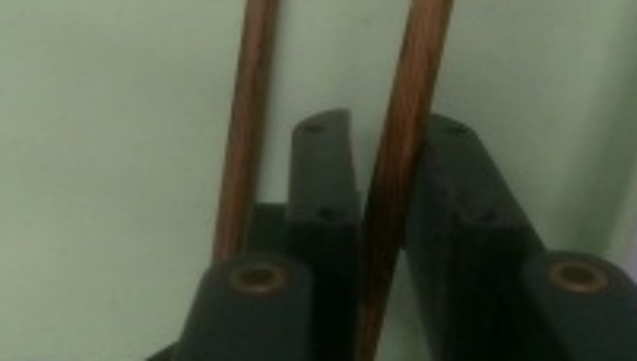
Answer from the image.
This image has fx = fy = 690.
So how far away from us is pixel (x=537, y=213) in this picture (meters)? About 0.113 m.
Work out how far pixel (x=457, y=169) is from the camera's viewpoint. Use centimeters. 8.4 cm from the camera.
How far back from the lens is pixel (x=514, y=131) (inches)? The camera is 4.4 in from pixel (x=514, y=131).
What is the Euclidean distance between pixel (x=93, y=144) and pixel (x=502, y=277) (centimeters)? My estimate is 8.5 cm.
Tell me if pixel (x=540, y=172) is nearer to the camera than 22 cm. yep
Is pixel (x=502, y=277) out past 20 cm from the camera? nope
